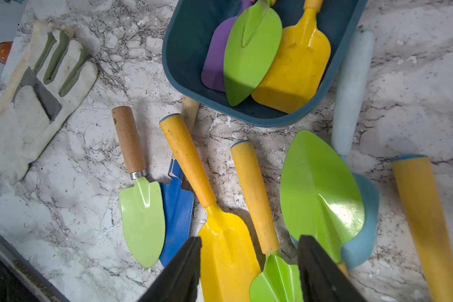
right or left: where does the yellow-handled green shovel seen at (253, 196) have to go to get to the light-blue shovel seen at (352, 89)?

Right.

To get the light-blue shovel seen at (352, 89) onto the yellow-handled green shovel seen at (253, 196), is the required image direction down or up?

Down.

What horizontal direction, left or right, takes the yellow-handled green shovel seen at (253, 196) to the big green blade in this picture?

Right.

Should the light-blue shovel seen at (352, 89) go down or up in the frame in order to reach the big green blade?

Down.

